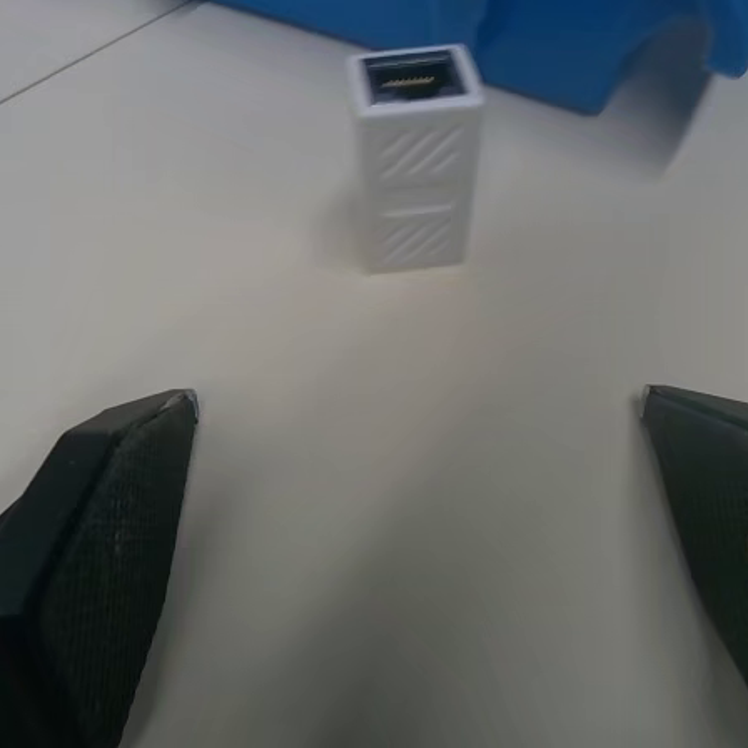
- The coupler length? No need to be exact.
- Approximately 38 mm.
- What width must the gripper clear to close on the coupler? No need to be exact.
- Approximately 20 mm.
